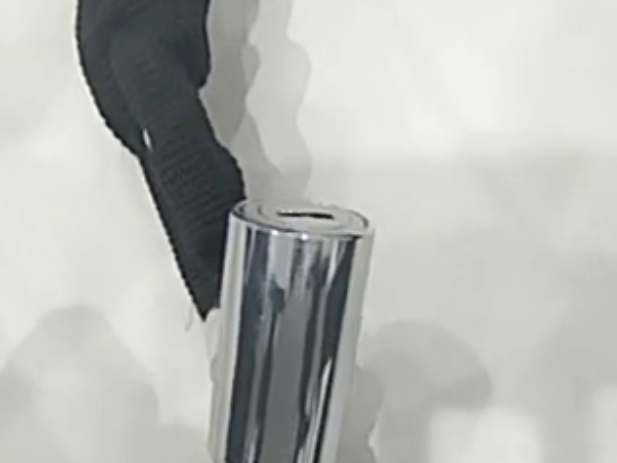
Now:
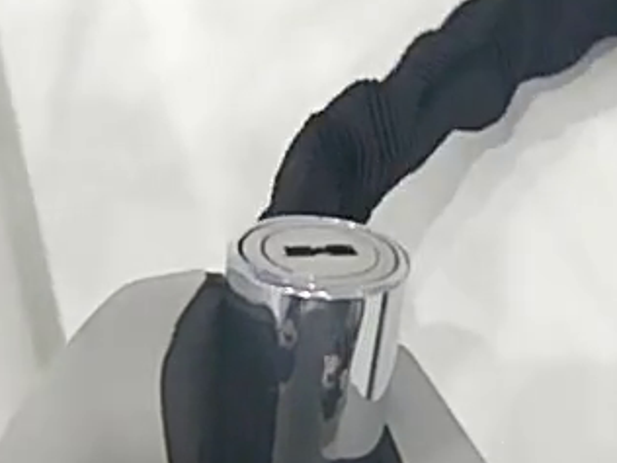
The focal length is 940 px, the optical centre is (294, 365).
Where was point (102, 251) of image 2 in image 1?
out of view
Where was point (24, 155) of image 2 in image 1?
out of view
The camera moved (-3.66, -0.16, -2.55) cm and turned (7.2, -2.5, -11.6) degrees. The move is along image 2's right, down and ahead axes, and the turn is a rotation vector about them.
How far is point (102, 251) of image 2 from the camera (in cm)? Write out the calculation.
In image 1: out of view, so can't triangulate
Estimated depth ≈ 21.2 cm
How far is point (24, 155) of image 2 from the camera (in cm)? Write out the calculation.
In image 1: out of view, so can't triangulate
Estimated depth ≈ 22.2 cm
